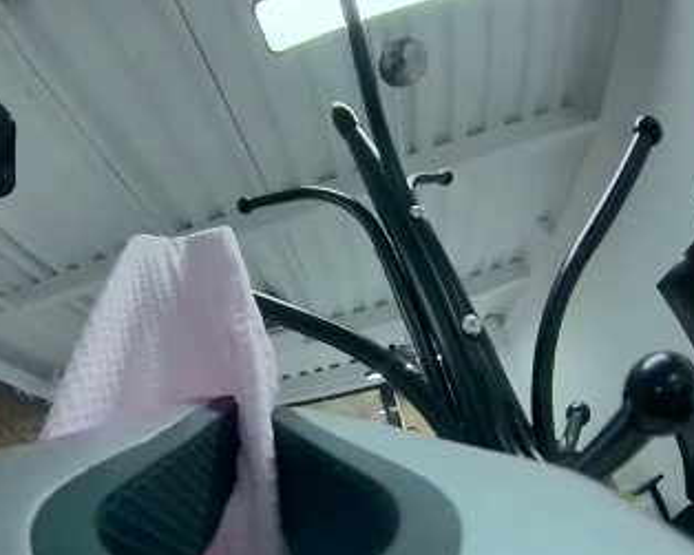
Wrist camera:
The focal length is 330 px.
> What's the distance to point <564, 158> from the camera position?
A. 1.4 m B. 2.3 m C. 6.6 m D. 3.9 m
B. 2.3 m
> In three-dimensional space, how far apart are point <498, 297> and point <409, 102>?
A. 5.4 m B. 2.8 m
B. 2.8 m
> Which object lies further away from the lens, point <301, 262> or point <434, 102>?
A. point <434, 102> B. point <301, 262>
B. point <301, 262>
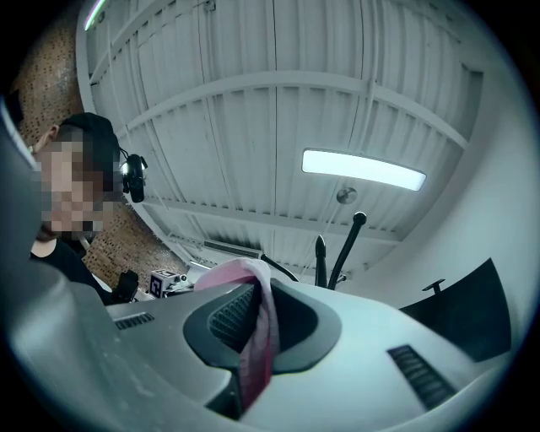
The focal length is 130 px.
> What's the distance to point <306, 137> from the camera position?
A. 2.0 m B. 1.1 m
B. 1.1 m
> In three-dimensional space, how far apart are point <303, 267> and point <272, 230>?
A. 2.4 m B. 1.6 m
B. 1.6 m
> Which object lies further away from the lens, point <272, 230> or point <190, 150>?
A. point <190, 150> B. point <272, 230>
B. point <272, 230>
